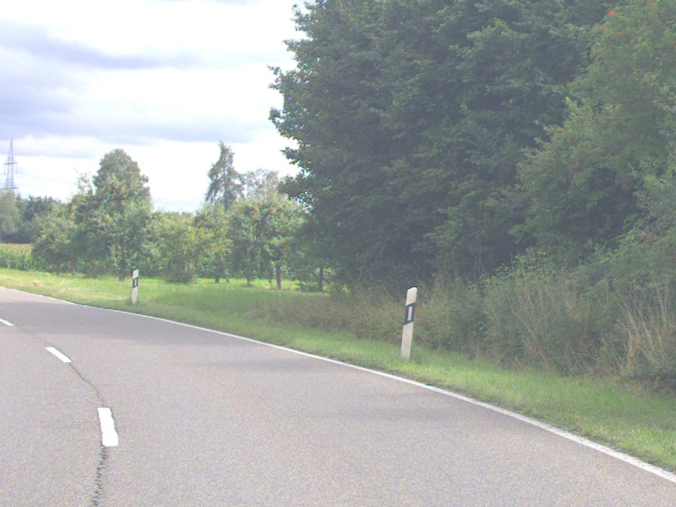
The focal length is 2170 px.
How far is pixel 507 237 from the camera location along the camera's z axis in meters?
36.6

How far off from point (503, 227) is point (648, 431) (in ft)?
61.3

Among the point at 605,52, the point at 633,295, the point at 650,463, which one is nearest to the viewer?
the point at 650,463

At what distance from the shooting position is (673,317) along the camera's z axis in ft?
80.2

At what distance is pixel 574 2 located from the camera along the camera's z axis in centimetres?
3544

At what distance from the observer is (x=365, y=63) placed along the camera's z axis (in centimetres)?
4155

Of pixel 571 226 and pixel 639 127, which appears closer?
pixel 639 127

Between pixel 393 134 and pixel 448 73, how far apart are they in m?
4.12

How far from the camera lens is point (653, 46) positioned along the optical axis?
29.3m

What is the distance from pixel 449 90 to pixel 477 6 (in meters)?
1.58

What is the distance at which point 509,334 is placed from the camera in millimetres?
30660

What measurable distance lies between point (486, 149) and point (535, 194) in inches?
90.5

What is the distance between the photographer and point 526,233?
3350 centimetres

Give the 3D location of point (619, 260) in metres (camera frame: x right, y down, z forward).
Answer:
(3.55, 0.08, 27.23)

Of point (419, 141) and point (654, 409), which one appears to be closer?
point (654, 409)

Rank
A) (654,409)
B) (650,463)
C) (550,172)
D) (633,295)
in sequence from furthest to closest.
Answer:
1. (550,172)
2. (633,295)
3. (654,409)
4. (650,463)

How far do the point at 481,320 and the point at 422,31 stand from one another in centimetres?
937

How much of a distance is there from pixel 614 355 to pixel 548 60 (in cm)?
1037

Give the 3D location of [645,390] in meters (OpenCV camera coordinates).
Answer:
(3.35, 1.48, 23.53)

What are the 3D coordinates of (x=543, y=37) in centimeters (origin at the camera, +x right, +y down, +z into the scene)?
(334, -350, 3536)

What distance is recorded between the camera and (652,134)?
96.0 feet

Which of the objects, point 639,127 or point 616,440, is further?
point 639,127

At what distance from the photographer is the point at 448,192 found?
38.7 meters
